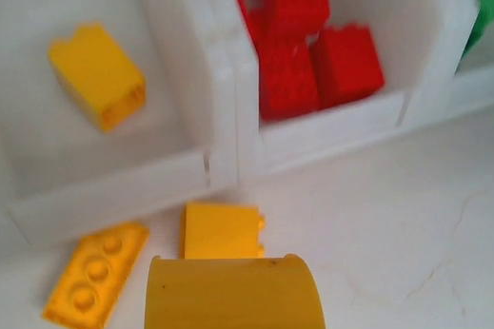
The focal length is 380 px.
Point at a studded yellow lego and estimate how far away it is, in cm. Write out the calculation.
Location: (216, 230)
Opposite edges: (181, 230), (260, 230)
Apparent size = 260 - 181 = 79 px
Actual size ~ 4.1 cm
Depth = focal length * actual size / apparent size = 380 * 4.1 / 79 = 19.7 cm
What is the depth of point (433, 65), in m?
0.195
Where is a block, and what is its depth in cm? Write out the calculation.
Location: (345, 56)
Opposite edges: (315, 70), (378, 55)
Apparent size = sqrt((378 - 315)**2 + (70 - 55)**2) = 65 px
Actual size ~ 3.8 cm
Depth = focal length * actual size / apparent size = 380 * 3.8 / 65 = 22.2 cm
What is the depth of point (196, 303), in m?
0.069
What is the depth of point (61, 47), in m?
0.187
